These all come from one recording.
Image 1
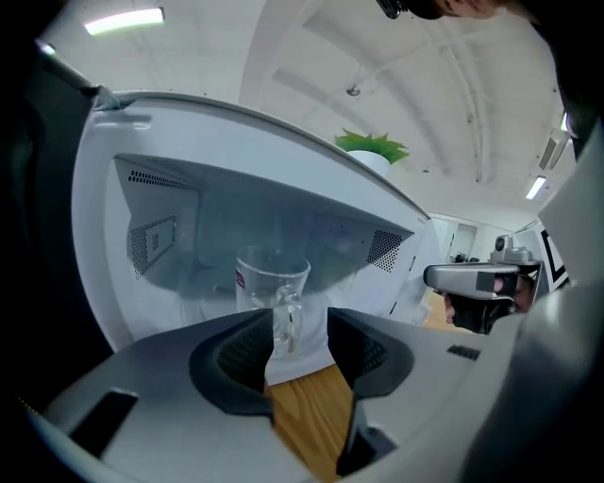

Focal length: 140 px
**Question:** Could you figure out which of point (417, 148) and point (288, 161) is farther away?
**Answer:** Of point (417, 148) and point (288, 161), the one with the larger depth is point (417, 148).

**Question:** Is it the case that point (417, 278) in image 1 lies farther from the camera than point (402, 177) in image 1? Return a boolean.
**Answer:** False

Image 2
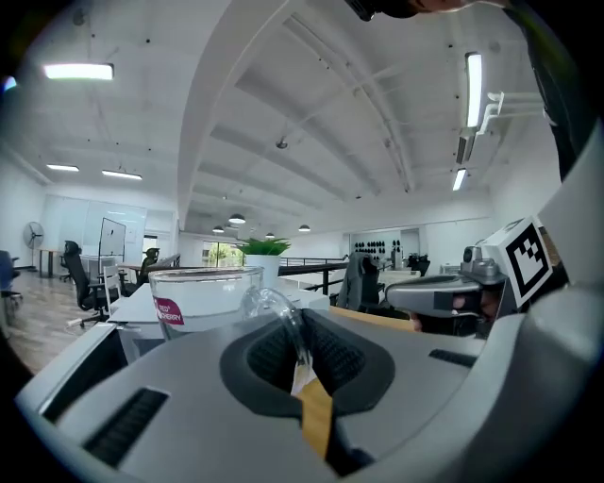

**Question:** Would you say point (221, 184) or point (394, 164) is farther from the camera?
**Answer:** Of point (221, 184) and point (394, 164), the one farther from the camera is point (221, 184).

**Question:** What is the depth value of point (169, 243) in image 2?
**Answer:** The z-distance from the camera to point (169, 243) in image 2 is 404.1 cm.

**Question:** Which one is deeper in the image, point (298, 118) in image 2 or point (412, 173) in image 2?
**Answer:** Of the pair point (412, 173) in image 2 and point (298, 118) in image 2, the one farther out is point (412, 173) in image 2.

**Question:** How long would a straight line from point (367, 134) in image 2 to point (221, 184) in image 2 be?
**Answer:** The real-world distance between point (367, 134) in image 2 and point (221, 184) in image 2 is approximately 504.4 cm.

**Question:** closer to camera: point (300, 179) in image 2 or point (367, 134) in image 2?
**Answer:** Depth-wise, of point (300, 179) in image 2 and point (367, 134) in image 2, the nearer is point (367, 134) in image 2.

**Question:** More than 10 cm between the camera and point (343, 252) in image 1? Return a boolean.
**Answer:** True

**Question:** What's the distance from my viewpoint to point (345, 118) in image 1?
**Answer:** The camera depth at point (345, 118) in image 1 is 315.8 cm.

